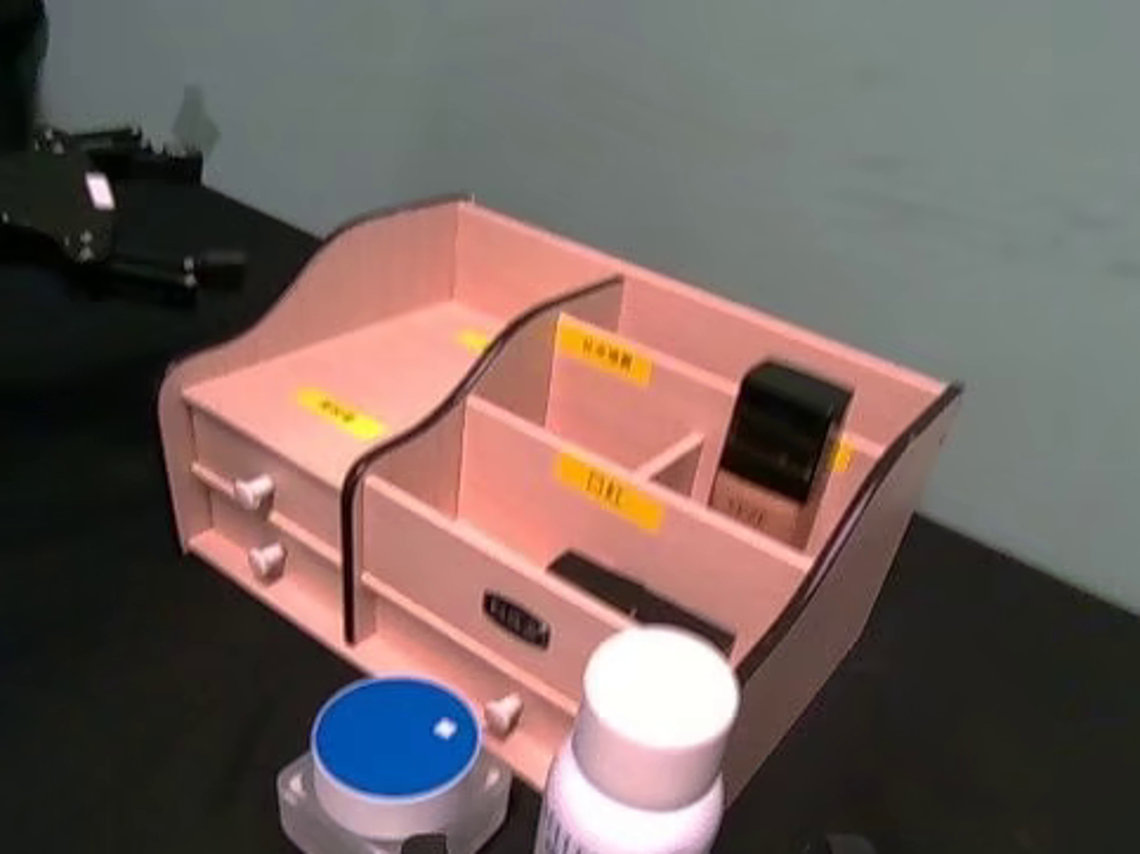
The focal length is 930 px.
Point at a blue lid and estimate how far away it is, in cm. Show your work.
Pixel: (397, 737)
Opposite edges: (312, 738), (480, 738)
Size in the image = 480 - 312 = 168 px
True size ≈ 5.3 cm
Depth = focal length × true size / size in the image = 930 × 5.3 / 168 = 29.3 cm
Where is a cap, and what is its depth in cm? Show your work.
Pixel: (659, 706)
Opposite edges: (632, 805), (676, 629)
Size in the image = √((676 - 632)² + (805 - 629)²) = 181 px
True size ≈ 4.1 cm
Depth = focal length × true size / size in the image = 930 × 4.1 / 181 = 21.1 cm
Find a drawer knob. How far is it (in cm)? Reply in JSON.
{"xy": [256, 494], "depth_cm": 38.5}
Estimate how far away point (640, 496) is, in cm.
34.9
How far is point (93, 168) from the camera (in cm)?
42.9
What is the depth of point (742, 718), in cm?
30.5
